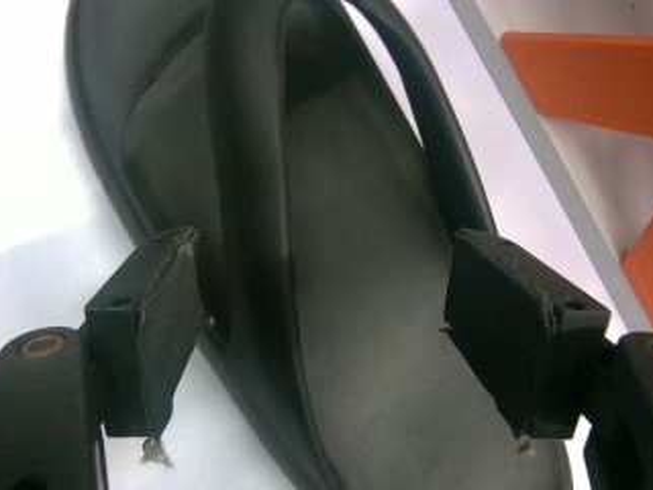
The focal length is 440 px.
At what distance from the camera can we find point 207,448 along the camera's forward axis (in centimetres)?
16.7

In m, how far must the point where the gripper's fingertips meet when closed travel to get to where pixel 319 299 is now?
0.057

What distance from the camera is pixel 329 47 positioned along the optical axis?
0.602 ft

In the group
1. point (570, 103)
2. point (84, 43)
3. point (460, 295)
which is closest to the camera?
point (460, 295)

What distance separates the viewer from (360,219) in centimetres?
17.8

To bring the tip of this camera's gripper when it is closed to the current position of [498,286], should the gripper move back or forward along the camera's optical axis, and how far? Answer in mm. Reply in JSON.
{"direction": "back", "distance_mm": 26}

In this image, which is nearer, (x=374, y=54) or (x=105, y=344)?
(x=105, y=344)

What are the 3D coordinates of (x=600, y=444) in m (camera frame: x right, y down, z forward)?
(0.042, 0.030, 0.071)

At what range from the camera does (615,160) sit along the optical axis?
0.681ft

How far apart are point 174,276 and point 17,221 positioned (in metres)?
0.122

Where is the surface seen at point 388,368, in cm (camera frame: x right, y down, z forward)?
(2.3, 4.7, 17.2)

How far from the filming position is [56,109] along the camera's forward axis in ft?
0.561

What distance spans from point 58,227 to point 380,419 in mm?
145

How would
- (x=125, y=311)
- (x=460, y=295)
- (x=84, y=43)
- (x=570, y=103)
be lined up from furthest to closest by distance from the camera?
(x=570, y=103)
(x=84, y=43)
(x=460, y=295)
(x=125, y=311)

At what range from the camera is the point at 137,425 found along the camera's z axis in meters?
0.072

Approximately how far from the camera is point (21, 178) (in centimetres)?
16.5

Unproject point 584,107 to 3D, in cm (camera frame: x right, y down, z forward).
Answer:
(9.9, -5.3, 18.1)

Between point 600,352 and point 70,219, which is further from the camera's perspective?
point 70,219

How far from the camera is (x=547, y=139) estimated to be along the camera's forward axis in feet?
0.666

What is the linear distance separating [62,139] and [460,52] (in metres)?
0.181

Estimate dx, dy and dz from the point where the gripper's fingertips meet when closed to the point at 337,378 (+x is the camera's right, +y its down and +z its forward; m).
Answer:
(0.005, 0.042, 0.052)

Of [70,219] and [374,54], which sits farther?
[374,54]

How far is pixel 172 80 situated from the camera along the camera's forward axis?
164mm

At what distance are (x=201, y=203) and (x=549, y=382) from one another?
0.123m

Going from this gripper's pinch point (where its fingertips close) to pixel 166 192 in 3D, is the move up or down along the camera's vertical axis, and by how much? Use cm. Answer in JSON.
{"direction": "up", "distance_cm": 2.6}

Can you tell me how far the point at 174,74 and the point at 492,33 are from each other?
0.462 feet

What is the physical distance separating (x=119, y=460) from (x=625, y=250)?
0.730ft
